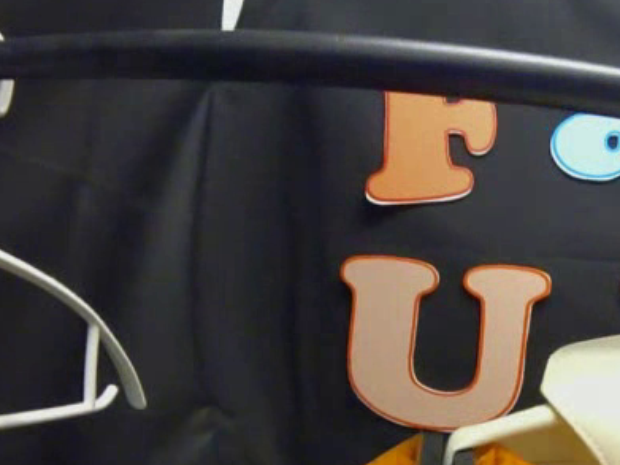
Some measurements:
sensor-to-pixel (x=271, y=151) distance (centimetres): 85
camera-to-pixel (x=206, y=191) distance (centimetres): 82
pixel (x=140, y=129) or pixel (x=525, y=15) in front: pixel (x=140, y=129)
pixel (x=189, y=391) observed depth (centimetres): 76
measured depth of pixel (x=371, y=111) (centimetres): 80
dist pixel (x=189, y=391) to pixel (x=525, y=15) (centimetres): 97
